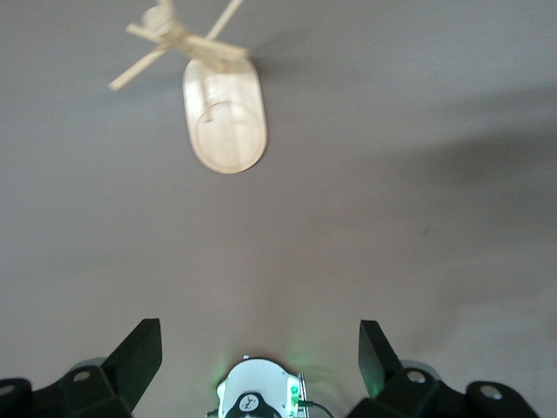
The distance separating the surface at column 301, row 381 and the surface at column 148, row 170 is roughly 575 mm.
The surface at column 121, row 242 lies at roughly 685 mm from the camera.
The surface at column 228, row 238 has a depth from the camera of 680 mm.
